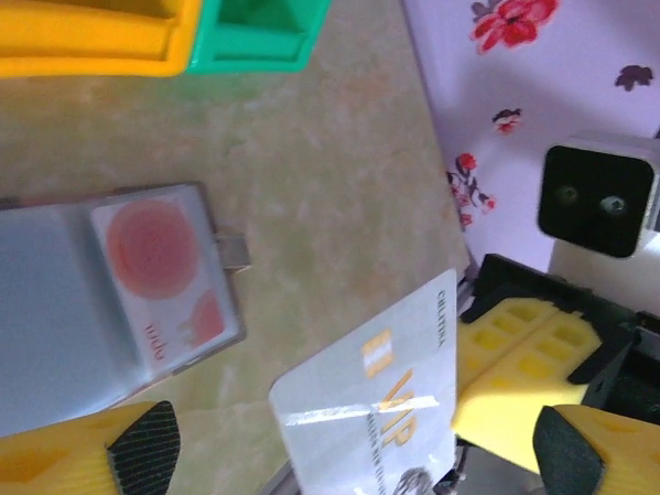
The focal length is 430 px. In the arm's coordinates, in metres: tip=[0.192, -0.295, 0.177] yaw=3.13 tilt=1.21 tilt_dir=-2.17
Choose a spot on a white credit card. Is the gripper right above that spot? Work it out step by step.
White credit card: at (375, 411)
Spot straight below the gripper: (351, 397)
Offset right in the image ≈ 0.012 m
Offset up in the image ≈ -0.002 m
Image right, in the arm's axes = (cos(yaw), sin(yaw)) = (cos(3.13), sin(3.13)) = (-1.000, 0.012)
Image up, in the arm's axes = (-sin(yaw), cos(yaw)) = (-0.012, -1.000)
Move = offset right * image right + offset up * image up = 0.012 * (-1.000, 0.012) + (-0.002) * (-0.012, -1.000) = (-0.012, 0.002) m
Target = tip + move = (0.192, -0.295) + (-0.012, 0.002) = (0.180, -0.293) m
Distance to move = sqrt((-0.012)^2 + 0.002^2) = 0.012 m
Lined up (within 0.02 m)? 0.012 < 0.02, so yes
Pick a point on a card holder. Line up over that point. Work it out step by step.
Card holder: at (50, 318)
Spot straight below the gripper: (351, 397)
Offset right in the image ≈ -0.010 m
Offset up in the image ≈ 0.036 m
Image right, in the arm's axes = (cos(yaw), sin(yaw)) = (cos(3.13), sin(3.13)) = (-1.000, 0.012)
Image up, in the arm's axes = (-sin(yaw), cos(yaw)) = (-0.012, -1.000)
Move = offset right * image right + offset up * image up = -0.010 * (-1.000, 0.012) + 0.036 * (-0.012, -1.000) = (0.010, -0.036) m
Target = tip + move = (0.192, -0.295) + (0.010, -0.036) = (0.202, -0.331) m
Distance to move = sqrt(0.010^2 + (-0.036)^2) = 0.037 m
Already lined up (within 0.02 m)? 0.037 >= 0.02, so no
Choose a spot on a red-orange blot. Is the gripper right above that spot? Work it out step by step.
Red-orange blot: at (163, 275)
Spot straight below the gripper: (351, 397)
Offset right in the image ≈ 0.036 m (measured parallel to the ground, though from here the point appears left of the landing spot)
Offset up in the image ≈ 0.069 m
Image right, in the arm's axes = (cos(yaw), sin(yaw)) = (cos(3.13), sin(3.13)) = (-1.000, 0.012)
Image up, in the arm's axes = (-sin(yaw), cos(yaw)) = (-0.012, -1.000)
Move = offset right * image right + offset up * image up = 0.036 * (-1.000, 0.012) + 0.069 * (-0.012, -1.000) = (-0.037, -0.069) m
Target = tip + move = (0.192, -0.295) + (-0.037, -0.069) = (0.155, -0.364) m
Distance to move = sqrt((-0.037)^2 + (-0.069)^2) = 0.078 m
Lined up (within 0.02 m)? 0.078 >= 0.02, so no
